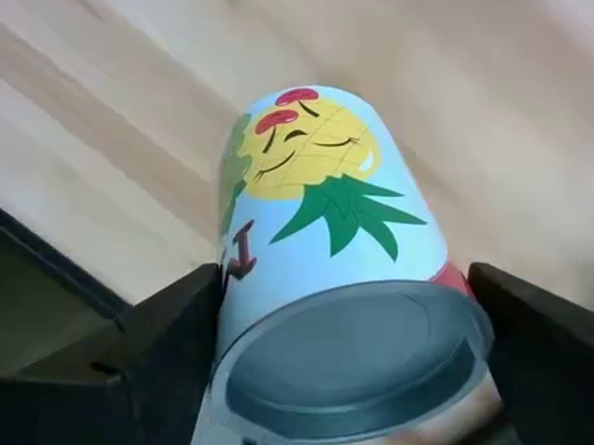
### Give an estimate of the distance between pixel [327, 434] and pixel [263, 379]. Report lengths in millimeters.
~22 millimeters

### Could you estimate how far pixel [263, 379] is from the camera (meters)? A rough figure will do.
~0.10 meters

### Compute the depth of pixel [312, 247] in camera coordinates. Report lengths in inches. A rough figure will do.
~3 inches

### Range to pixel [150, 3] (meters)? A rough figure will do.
~0.24 meters

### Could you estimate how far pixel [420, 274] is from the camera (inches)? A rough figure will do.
~3 inches

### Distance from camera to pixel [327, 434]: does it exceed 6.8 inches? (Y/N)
N

